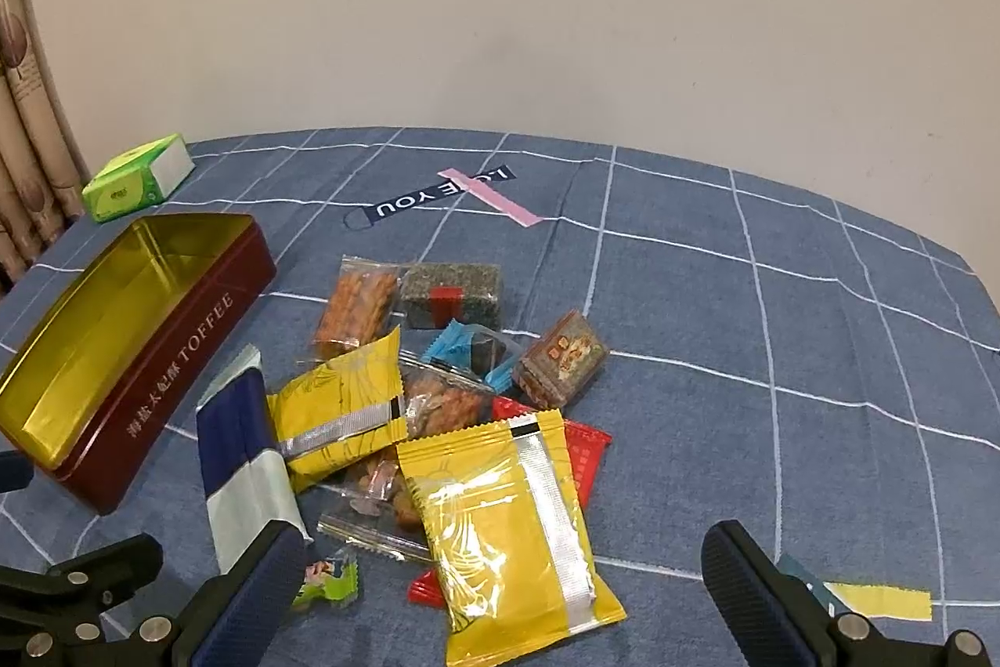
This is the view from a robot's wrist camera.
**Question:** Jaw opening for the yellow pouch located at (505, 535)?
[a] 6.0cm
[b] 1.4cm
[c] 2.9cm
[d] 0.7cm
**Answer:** a

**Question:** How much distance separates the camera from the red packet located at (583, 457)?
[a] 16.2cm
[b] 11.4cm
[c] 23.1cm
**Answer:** c

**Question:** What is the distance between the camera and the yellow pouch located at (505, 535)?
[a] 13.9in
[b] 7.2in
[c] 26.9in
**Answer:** b

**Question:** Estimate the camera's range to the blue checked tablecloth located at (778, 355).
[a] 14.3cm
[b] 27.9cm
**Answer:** b

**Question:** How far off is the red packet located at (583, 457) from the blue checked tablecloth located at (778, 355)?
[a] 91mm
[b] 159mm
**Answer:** b

